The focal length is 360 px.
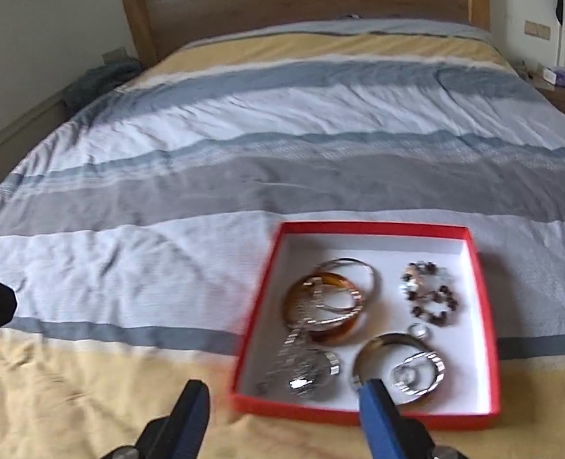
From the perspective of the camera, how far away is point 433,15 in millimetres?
1387

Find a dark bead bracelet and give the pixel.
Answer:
(432,297)

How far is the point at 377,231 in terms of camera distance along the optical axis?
0.363 meters

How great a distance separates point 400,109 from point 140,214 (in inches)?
21.76

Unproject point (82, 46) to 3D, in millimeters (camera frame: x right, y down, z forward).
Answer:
(-1191, -1177, 1708)

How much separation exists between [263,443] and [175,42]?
1938 mm

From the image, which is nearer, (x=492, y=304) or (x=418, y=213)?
(x=492, y=304)

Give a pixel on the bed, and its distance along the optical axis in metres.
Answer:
(233, 195), 0.498 metres

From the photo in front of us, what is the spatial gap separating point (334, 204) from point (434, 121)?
0.356 m

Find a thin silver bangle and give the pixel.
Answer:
(362, 270)

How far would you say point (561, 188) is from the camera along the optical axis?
1.403ft

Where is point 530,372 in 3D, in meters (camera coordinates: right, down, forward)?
(0.216, 0.112, 0.232)

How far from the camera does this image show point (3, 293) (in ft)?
0.373

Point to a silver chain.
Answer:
(311, 304)

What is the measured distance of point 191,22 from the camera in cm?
158.9

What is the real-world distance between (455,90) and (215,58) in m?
0.923

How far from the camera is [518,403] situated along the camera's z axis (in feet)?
0.704

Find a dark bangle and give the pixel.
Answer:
[370,349]

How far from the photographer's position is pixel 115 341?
326 mm

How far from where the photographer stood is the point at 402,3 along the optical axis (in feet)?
4.547

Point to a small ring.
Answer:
(417, 331)

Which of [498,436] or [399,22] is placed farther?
[399,22]
